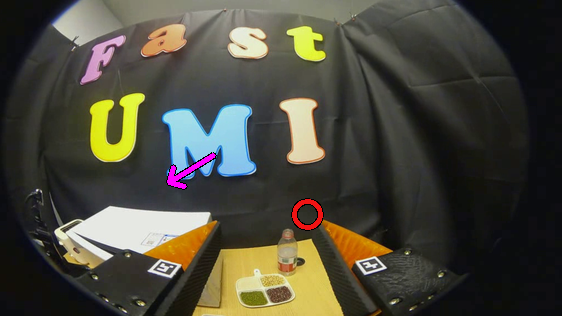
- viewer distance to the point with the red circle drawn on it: 71 cm
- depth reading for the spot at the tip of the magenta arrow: 56 cm
